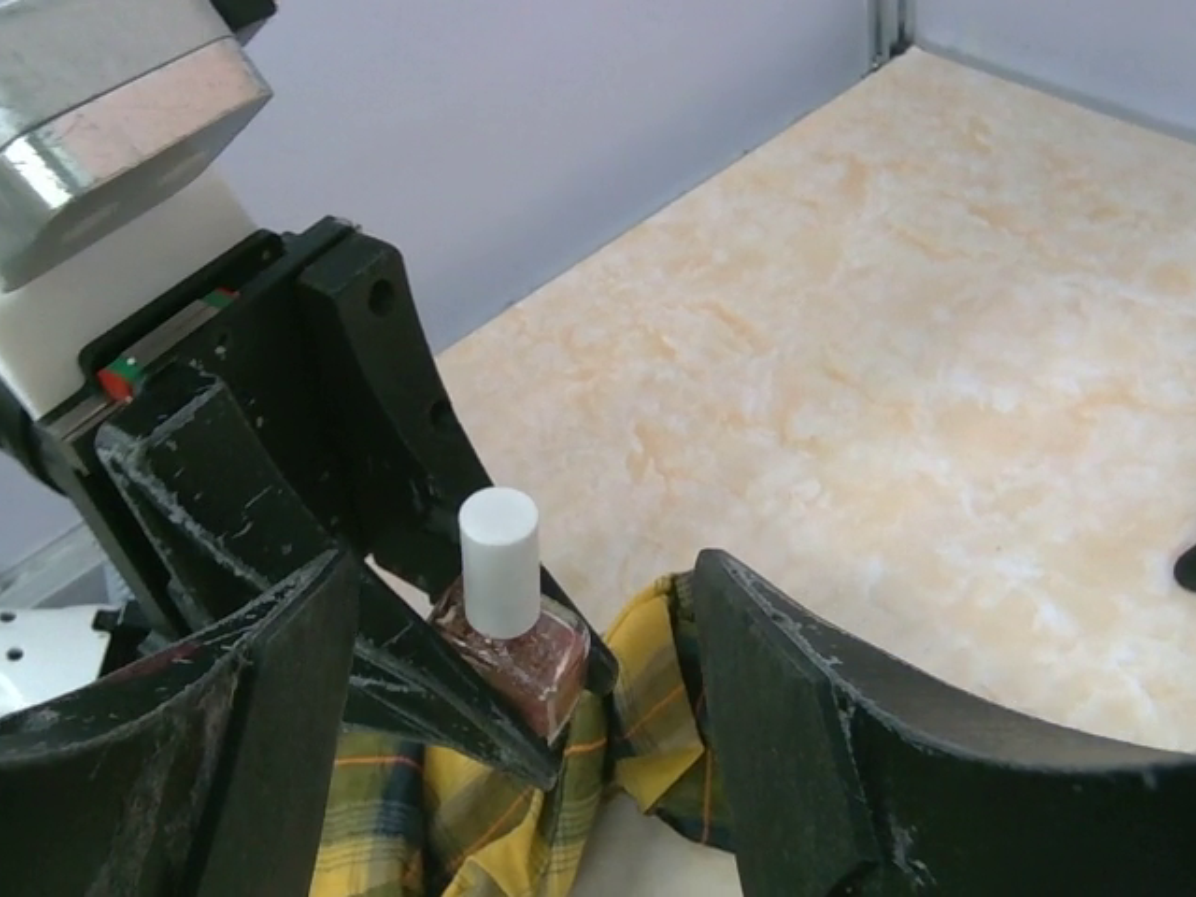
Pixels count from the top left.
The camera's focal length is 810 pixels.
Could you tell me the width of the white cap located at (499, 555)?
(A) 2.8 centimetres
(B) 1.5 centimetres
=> (B) 1.5 centimetres
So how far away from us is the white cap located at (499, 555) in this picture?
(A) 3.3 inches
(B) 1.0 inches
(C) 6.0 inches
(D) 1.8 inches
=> (C) 6.0 inches
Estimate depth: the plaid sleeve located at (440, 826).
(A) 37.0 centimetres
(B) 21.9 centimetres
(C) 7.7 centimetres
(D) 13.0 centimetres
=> (A) 37.0 centimetres
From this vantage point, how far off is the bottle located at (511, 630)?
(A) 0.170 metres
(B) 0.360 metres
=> (A) 0.170 metres
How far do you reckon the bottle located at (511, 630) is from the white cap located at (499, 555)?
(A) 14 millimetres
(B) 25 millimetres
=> (B) 25 millimetres
